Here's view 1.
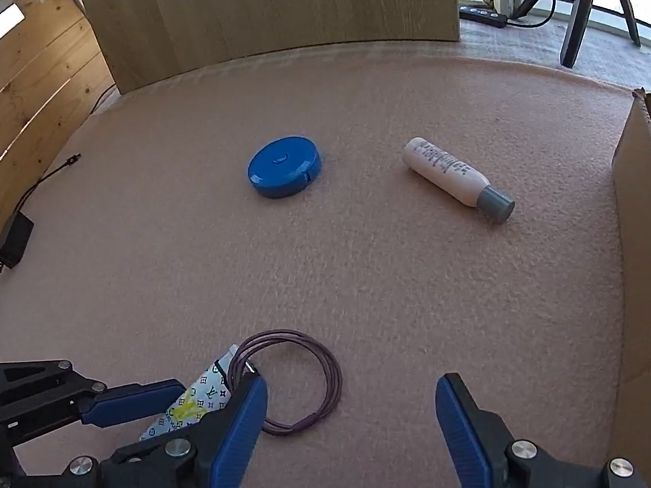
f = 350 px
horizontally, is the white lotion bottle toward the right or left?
Right

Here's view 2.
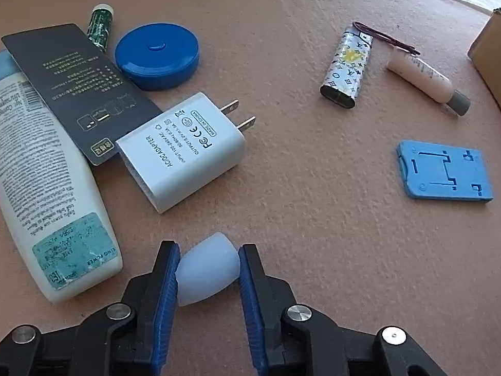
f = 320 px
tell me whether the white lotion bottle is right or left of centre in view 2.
Left

